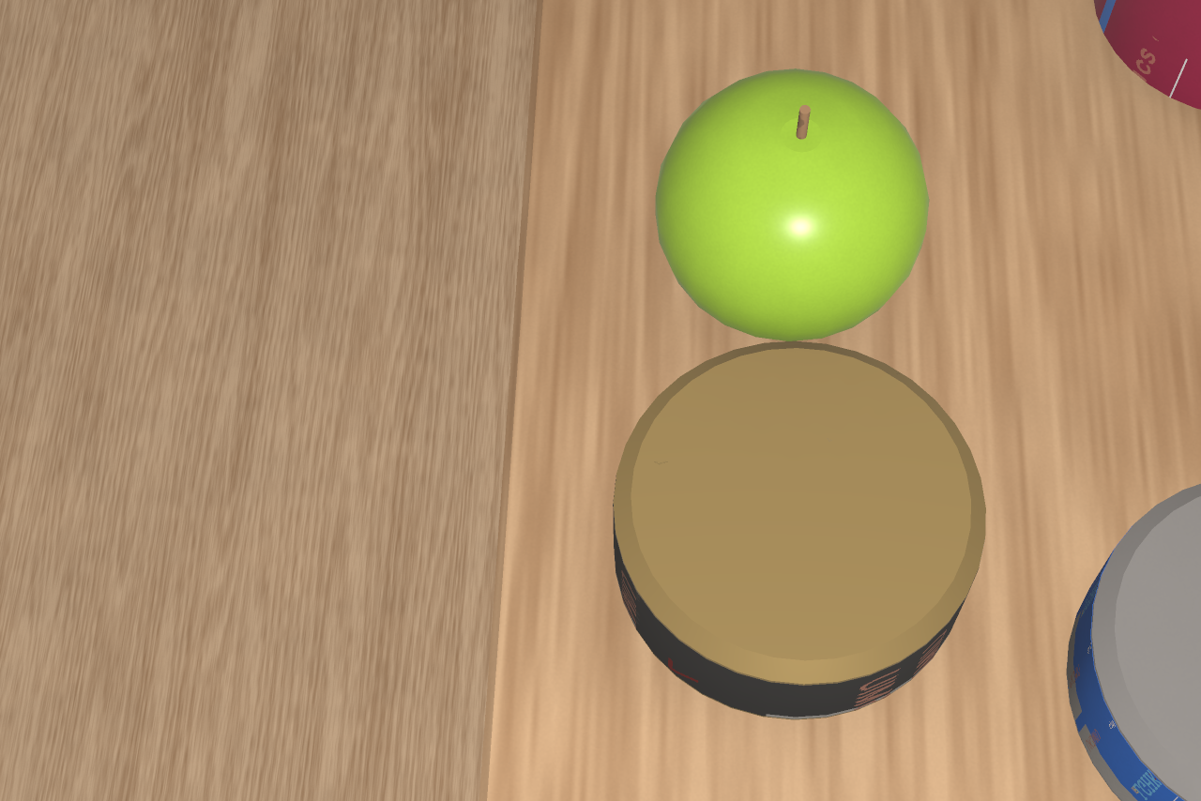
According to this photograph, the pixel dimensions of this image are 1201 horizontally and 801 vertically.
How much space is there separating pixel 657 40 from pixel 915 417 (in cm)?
15.1

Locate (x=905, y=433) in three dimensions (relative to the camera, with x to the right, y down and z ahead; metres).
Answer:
(0.070, 0.008, 0.432)

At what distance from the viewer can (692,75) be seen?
520mm

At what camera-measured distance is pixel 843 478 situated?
42.7 cm

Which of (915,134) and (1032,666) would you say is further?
(915,134)

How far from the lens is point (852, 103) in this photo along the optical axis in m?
0.444

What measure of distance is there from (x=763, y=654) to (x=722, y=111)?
0.130 metres

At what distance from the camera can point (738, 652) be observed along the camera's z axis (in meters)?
0.410

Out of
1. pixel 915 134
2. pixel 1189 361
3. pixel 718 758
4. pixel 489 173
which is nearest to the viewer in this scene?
pixel 718 758

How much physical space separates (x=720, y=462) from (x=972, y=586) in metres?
0.073

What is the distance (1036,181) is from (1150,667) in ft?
0.497

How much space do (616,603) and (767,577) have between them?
49 mm

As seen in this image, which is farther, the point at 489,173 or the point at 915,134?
the point at 489,173

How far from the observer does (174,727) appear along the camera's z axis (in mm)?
1237

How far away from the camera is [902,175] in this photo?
442mm

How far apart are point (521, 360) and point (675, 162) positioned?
0.068 m

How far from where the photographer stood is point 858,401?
0.435 metres

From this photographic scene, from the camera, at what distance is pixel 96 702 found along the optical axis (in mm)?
1245

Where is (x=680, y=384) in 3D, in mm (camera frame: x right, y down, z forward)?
(19, -4, 440)

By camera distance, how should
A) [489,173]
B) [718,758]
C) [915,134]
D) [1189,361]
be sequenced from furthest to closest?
[489,173]
[915,134]
[1189,361]
[718,758]

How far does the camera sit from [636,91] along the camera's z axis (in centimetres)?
51.8

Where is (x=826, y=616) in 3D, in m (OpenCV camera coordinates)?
(0.050, 0.048, 0.412)
